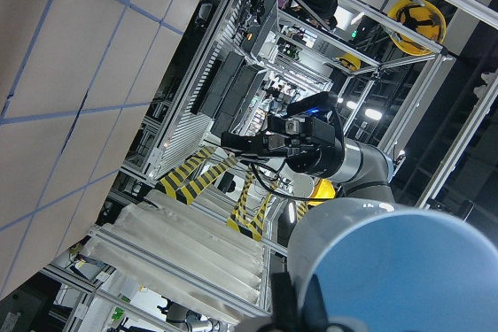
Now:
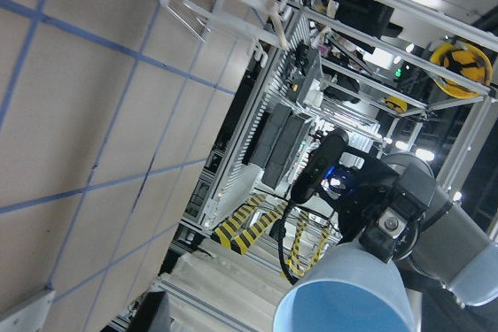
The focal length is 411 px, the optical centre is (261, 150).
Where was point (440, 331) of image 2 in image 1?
on the gripper
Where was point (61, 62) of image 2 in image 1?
out of view
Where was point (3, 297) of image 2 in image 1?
out of view
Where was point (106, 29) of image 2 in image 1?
out of view
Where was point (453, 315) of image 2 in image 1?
on the gripper
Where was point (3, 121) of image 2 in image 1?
out of view
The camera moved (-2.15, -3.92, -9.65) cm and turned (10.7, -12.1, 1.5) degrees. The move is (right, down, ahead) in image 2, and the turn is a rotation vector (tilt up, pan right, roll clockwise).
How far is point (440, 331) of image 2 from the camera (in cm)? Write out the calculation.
Match in image 1: it moves with the camera, so can't triangulate
Estimated depth ≈ 13.0 cm
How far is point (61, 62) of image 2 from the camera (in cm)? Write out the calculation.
Match in image 1: out of view, so can't triangulate
Estimated depth ≈ 43.3 cm
